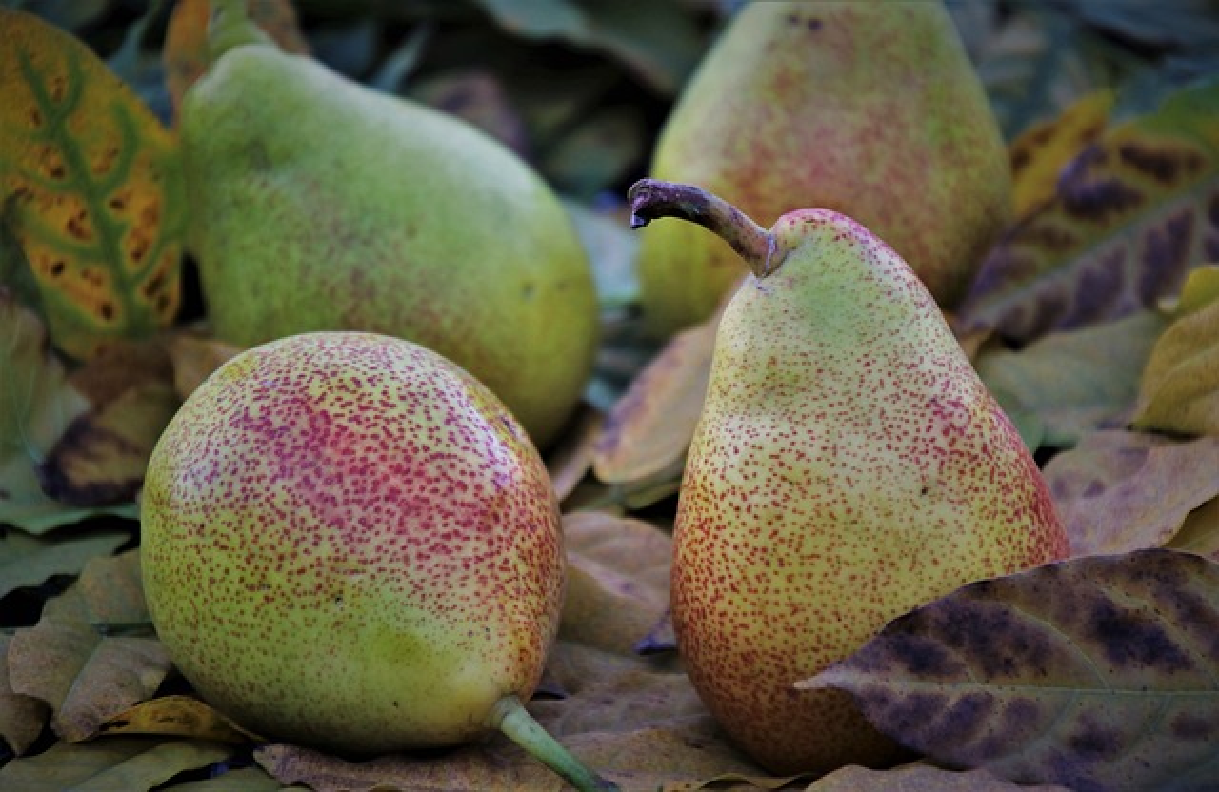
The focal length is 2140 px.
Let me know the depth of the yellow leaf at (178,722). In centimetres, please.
About 35.3 centimetres.
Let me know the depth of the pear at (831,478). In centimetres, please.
About 32.8 centimetres.
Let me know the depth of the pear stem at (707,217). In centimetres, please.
About 33.5 centimetres.
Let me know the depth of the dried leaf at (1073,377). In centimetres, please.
About 43.6 centimetres.
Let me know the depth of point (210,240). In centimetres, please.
About 45.3 centimetres.
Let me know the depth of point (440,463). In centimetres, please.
About 34.6 centimetres.
